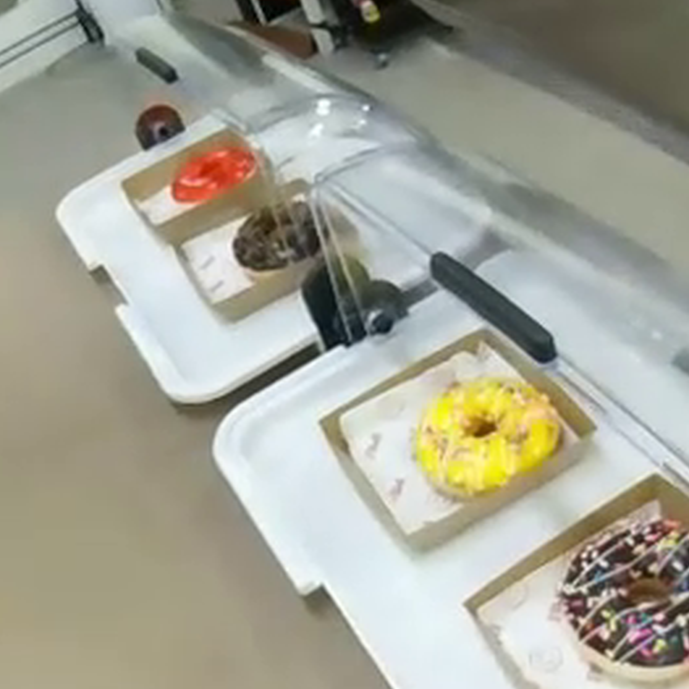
1. A scanner reads this picture one horizontal line at a time, beginning with the top line. Which of the chocolate donut seen at (648, 595) or the yellow donut seen at (491, 430) does it reach first?
the yellow donut
2. From the camera's view, which side of the chocolate donut seen at (648, 595) should I push, right or left, to slide it away from the yellow donut seen at (491, 430)?
left
3. For someone opposite the camera, to bring the chocolate donut seen at (648, 595) closer to the yellow donut seen at (491, 430), should I say move it to your left or right?
right
